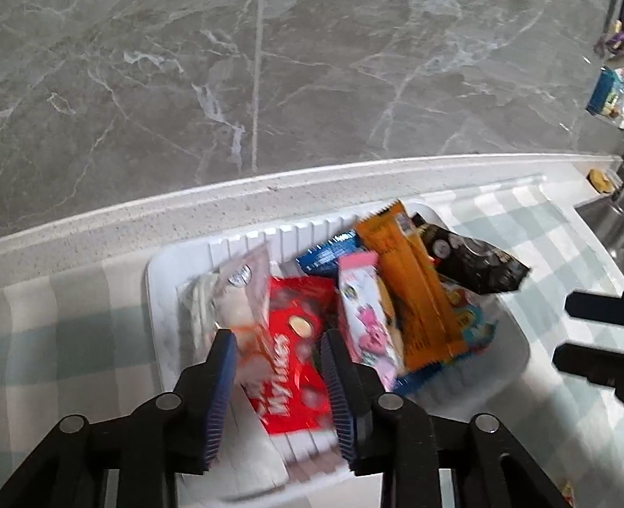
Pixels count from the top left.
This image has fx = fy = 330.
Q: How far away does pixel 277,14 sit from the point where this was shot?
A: 0.191 m
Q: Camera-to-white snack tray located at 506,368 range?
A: 0.257 m
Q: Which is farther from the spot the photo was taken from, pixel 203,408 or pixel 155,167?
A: pixel 155,167
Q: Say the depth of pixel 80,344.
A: 0.229 m
